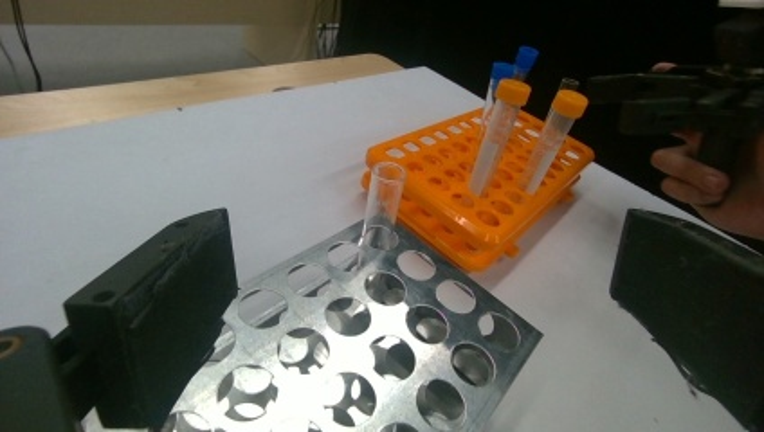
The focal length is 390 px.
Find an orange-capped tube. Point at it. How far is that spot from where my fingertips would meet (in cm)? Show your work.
Where the fingertips would meet: pixel (415, 241), depth ≈ 11.4 cm
Orange-capped tube: pixel (512, 92), depth ≈ 24.8 cm
Ahead = object depth - fingertip depth = 24.8 - 11.4 = 13.4 cm
Right of the fingertips ≈ 7.4 cm
Down from the fingertips ≈ -8.6 cm
Distance = √(ahead² + right² + down²) = √(13.4² + 7.4² + (-8.6)²) = 17.6 cm
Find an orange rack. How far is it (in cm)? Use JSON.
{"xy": [471, 225], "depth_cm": 26.4}
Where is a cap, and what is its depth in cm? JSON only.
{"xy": [568, 103], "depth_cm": 26.1}
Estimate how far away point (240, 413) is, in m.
0.121
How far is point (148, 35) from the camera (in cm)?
197.7
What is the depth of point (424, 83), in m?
0.571
